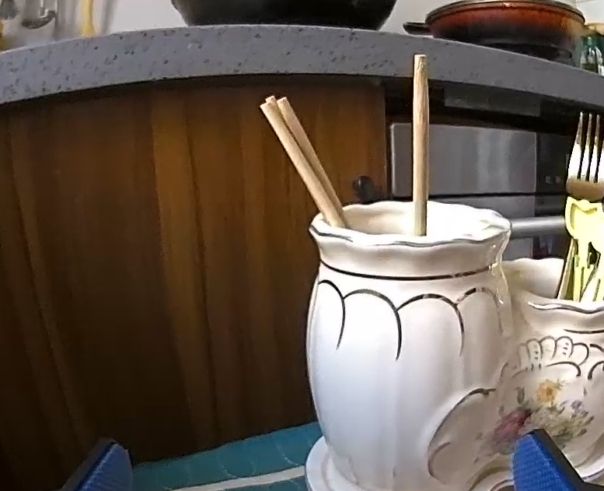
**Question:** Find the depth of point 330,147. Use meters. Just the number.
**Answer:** 0.436

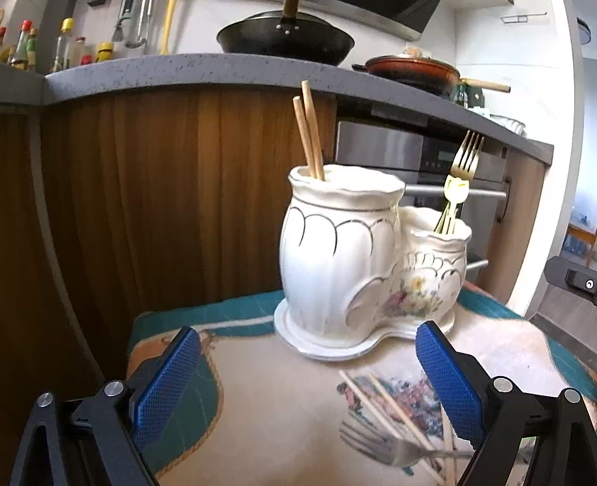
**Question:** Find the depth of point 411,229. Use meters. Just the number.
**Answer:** 0.213

